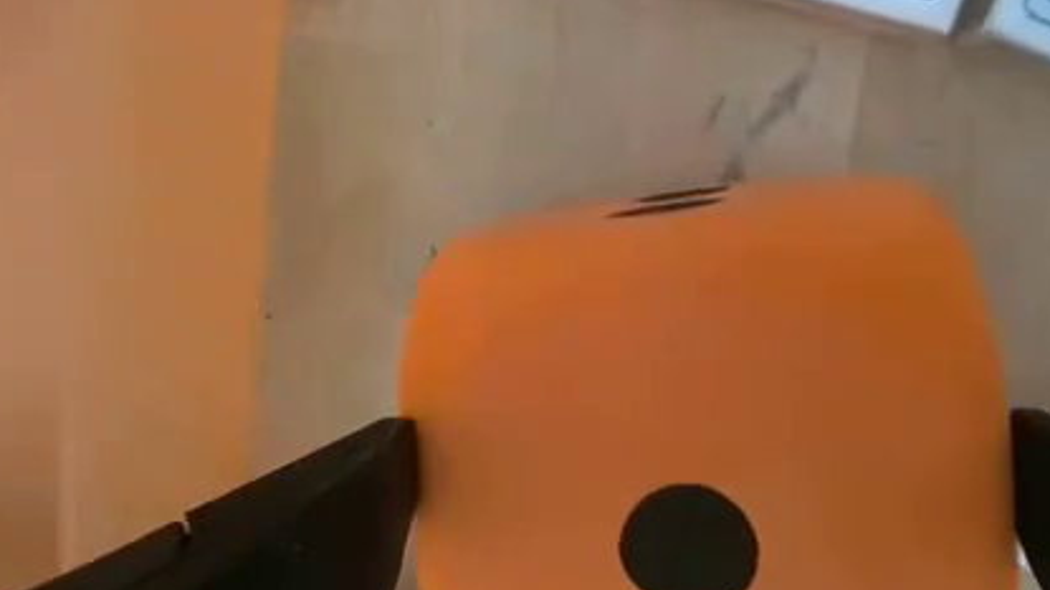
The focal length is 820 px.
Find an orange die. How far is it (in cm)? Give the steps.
Location: (694, 340)
Endpoints: (421, 460), (1010, 460)
Size in the image = 1010 - 421 = 589 px
Real size: about 7.3 cm
Depth = focal length * real size / size in the image = 820 * 7.3 / 589 = 10.2 cm
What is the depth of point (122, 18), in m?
0.175
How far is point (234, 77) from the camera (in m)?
0.174
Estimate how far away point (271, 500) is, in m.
0.079
